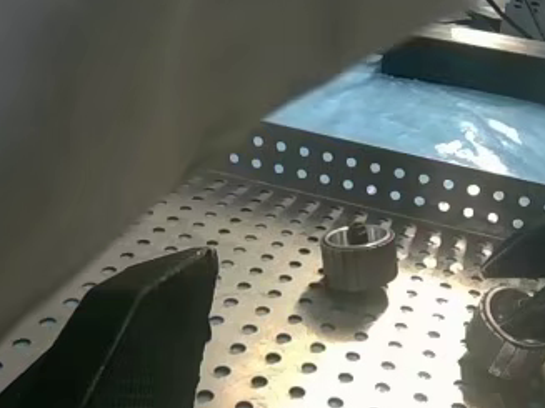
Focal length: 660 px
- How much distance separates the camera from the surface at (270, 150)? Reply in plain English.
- The distance from the camera to the surface at (270, 150) is 16.2in.
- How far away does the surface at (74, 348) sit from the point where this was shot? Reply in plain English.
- The distance between the lens and the surface at (74, 348) is 2.8in.
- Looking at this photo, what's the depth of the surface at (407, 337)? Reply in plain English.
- Relative to the camera, the surface at (407, 337) sits at a depth of 11.2in.
